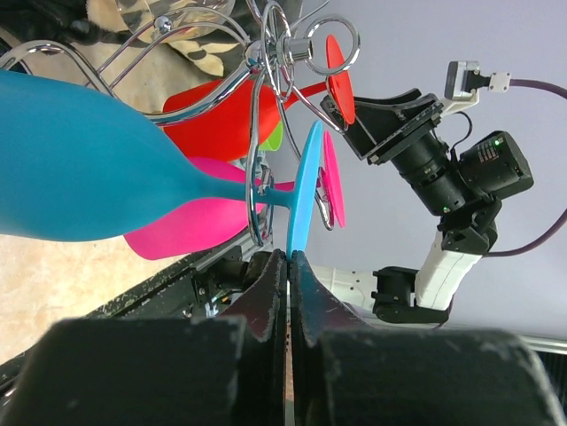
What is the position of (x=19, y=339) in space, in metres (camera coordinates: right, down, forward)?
(-0.295, 0.138, 0.375)

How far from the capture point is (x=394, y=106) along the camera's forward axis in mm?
375

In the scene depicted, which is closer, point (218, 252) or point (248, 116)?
point (248, 116)

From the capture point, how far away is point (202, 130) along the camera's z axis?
12.43 inches

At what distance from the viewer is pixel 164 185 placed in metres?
0.14

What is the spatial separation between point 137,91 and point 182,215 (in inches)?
14.72

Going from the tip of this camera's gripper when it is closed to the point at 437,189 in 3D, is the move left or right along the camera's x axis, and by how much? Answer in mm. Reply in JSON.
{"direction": "right", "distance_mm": 180}

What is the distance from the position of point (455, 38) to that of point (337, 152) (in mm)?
371

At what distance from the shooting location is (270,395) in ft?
0.20

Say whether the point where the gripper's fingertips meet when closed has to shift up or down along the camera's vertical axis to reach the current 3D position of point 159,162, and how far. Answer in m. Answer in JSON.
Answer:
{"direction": "up", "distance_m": 0.040}

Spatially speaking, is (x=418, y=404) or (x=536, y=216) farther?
(x=536, y=216)

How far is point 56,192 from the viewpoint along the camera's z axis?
4.96 inches

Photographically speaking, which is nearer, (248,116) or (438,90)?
(248,116)

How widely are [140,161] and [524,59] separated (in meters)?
0.89

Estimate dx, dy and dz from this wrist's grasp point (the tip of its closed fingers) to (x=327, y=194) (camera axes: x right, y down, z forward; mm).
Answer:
(27, -33, 103)

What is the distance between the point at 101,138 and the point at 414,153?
1.144 feet

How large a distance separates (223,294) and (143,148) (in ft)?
2.16

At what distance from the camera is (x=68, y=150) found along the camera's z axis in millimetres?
124

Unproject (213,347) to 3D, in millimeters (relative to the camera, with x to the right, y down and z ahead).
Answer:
(-7, 13, 33)

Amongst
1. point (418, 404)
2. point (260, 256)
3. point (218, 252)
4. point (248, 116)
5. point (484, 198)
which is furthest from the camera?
point (218, 252)

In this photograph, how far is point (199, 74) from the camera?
680 mm

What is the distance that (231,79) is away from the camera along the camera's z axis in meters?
0.22

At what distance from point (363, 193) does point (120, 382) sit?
3.017ft

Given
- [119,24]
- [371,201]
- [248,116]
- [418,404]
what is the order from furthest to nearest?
[371,201]
[119,24]
[248,116]
[418,404]

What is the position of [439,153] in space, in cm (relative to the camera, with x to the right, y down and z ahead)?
(17.9, -7.1, 40.5)

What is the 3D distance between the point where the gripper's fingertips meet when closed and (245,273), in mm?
587

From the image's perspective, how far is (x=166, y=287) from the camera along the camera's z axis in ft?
2.00
